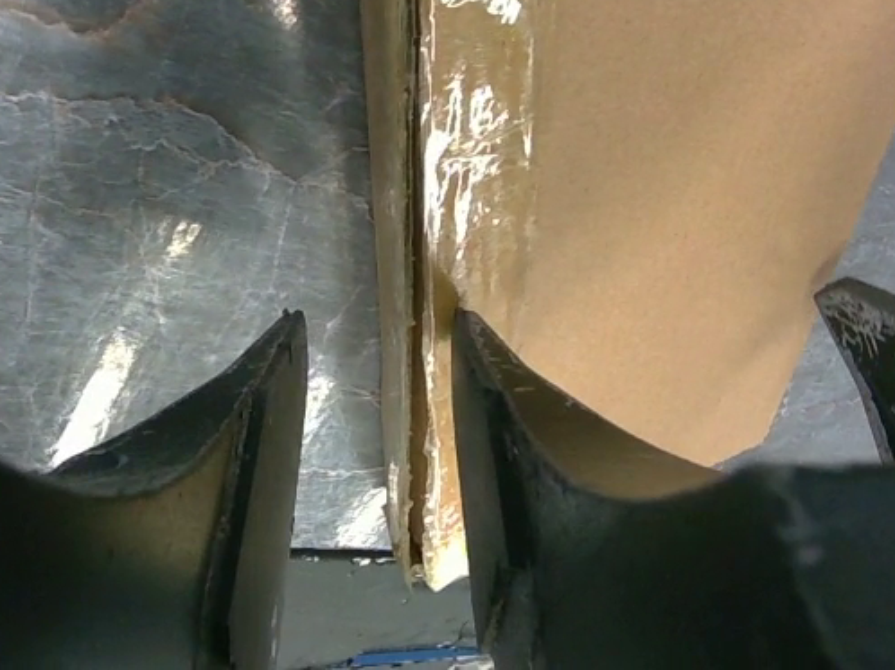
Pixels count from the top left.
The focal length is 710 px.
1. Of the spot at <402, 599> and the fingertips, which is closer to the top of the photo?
The fingertips are nearer the top of the photo than the spot at <402, 599>.
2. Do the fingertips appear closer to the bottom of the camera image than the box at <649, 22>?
Yes.
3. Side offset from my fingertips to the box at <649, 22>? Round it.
That's 5 cm right.
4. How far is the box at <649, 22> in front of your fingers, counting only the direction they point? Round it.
I'd say 4 cm.
